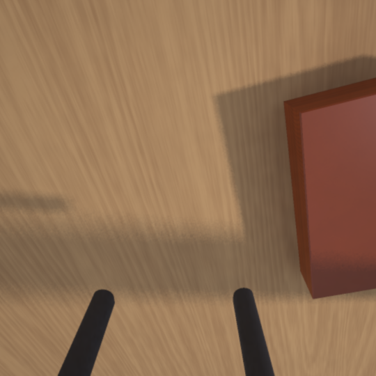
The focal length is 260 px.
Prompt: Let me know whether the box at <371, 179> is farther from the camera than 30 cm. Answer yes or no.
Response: No.

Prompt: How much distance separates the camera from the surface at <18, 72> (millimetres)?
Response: It's 166 mm away.

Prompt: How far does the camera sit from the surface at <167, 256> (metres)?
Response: It's roughly 0.24 m from the lens.

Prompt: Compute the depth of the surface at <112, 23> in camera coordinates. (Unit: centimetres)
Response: Estimated at 15 cm.

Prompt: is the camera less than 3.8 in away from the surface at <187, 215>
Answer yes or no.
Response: No.

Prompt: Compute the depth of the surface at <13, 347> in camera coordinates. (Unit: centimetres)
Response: About 31 cm.

